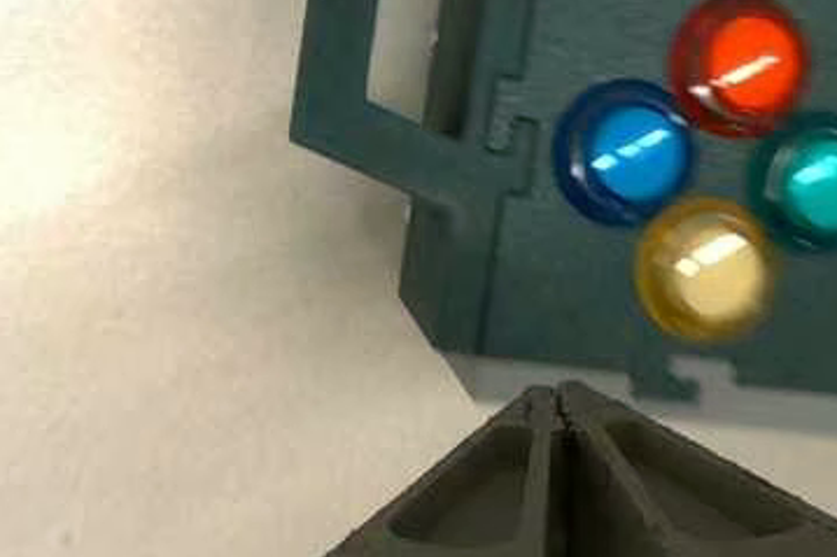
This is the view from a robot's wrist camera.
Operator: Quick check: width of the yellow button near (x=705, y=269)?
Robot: I'd estimate 3.3 centimeters.
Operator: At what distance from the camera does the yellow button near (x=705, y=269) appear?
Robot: I'd say 23.9 centimeters.
